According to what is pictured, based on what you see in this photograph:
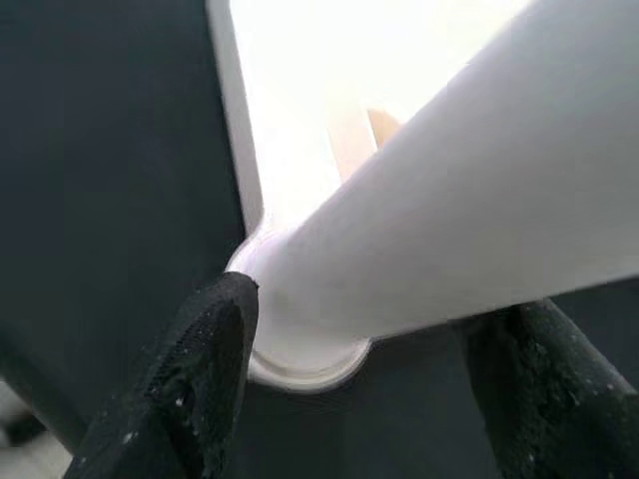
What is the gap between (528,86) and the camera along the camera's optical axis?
0.197ft

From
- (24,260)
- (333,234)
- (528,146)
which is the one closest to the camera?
(528,146)

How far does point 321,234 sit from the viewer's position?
0.286 ft

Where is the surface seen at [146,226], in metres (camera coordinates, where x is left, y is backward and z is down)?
(0.079, -0.185, -0.004)

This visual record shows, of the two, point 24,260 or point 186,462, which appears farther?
point 24,260

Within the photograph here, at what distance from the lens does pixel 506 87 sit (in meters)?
0.06

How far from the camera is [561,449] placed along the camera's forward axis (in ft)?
0.20

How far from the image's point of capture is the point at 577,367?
0.06 metres

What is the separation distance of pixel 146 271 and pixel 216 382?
0.12 m

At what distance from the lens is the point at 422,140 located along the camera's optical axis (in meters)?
0.06

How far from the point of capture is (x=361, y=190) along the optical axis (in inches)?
2.85

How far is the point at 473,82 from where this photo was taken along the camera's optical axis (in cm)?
6.2

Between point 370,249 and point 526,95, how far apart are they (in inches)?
1.35

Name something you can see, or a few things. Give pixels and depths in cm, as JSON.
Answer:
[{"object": "round leg", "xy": [480, 210], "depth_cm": 6.0}]

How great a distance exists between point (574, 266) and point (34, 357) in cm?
18.1

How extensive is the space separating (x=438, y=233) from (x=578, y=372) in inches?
1.16

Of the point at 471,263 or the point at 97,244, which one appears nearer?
the point at 471,263

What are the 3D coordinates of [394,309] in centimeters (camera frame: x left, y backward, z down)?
(-1.5, -8.2, 1.5)
